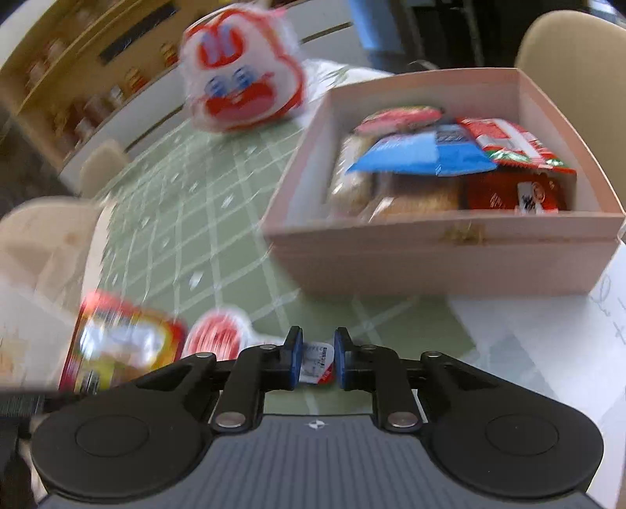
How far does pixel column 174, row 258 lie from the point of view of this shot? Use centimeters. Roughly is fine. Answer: 30
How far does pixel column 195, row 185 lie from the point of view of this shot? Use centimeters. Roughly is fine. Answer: 40
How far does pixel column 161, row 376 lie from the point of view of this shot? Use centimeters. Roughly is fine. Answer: 8
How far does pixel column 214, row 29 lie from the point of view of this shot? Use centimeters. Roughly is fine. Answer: 30
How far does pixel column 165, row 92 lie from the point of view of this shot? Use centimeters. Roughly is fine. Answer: 104
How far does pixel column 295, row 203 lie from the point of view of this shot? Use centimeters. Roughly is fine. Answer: 20
